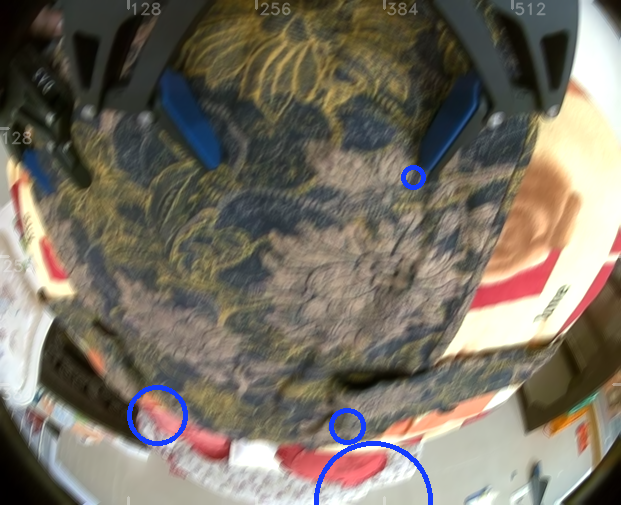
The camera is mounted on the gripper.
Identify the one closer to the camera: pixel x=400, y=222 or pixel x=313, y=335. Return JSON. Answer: {"answer": "pixel x=400, y=222"}
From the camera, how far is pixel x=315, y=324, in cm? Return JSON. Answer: {"answer_cm": 16.9}
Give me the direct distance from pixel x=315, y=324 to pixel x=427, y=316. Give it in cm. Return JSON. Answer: {"answer_cm": 8.4}
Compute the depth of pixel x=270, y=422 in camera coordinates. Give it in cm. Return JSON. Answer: {"answer_cm": 28.2}
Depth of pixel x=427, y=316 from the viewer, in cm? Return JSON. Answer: {"answer_cm": 15.6}
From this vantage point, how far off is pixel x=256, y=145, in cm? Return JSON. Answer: {"answer_cm": 10.0}
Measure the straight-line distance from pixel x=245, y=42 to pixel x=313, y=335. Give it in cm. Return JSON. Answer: {"answer_cm": 19.4}
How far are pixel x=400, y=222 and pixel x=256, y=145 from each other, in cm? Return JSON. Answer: {"answer_cm": 8.0}
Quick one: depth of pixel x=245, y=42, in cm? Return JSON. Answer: {"answer_cm": 7.3}
